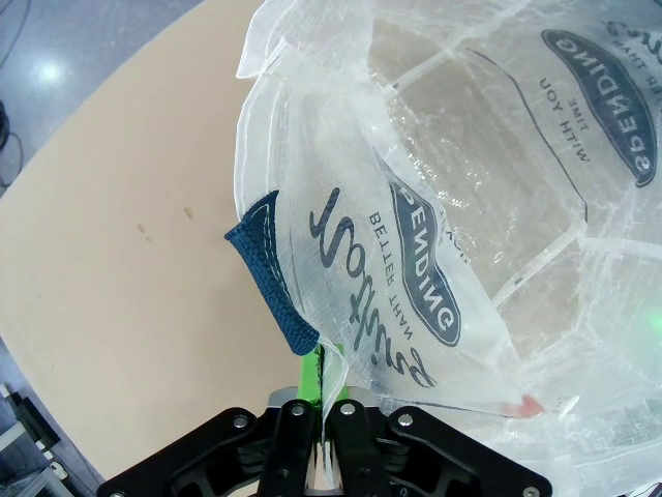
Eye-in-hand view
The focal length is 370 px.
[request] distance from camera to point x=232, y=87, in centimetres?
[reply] ~33.3 cm
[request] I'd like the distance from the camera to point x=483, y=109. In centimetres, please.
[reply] ~33.0 cm
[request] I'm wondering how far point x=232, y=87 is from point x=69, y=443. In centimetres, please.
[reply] ~49.4 cm
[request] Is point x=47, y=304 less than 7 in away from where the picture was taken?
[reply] no
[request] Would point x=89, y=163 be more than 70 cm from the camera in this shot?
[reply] no
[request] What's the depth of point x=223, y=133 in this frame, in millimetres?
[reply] ~341 mm
